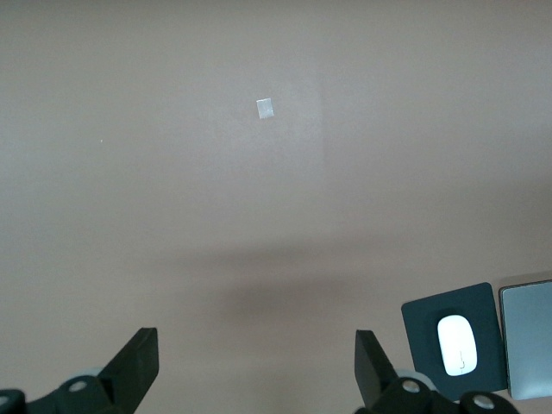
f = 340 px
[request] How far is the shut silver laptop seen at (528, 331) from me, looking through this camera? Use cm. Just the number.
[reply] 58.4
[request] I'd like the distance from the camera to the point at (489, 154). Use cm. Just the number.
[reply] 55.5
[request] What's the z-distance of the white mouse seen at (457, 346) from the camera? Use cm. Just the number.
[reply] 57.3
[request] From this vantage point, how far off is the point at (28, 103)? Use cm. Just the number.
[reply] 55.0
